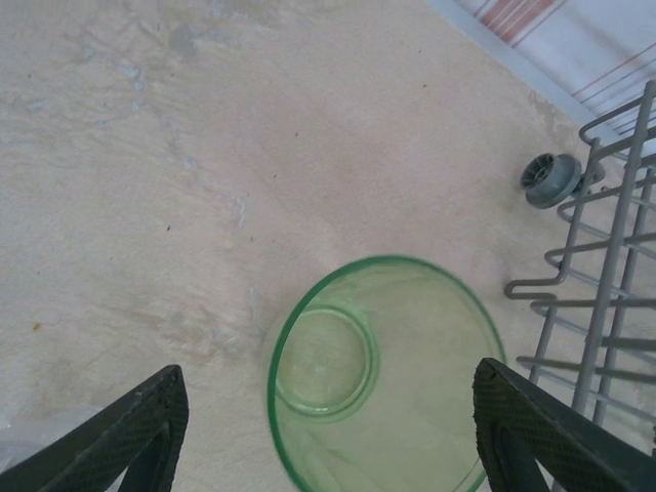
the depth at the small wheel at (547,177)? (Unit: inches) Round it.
9 inches
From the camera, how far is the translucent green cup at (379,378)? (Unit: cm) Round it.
22 centimetres
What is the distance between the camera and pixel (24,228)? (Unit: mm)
181 millimetres
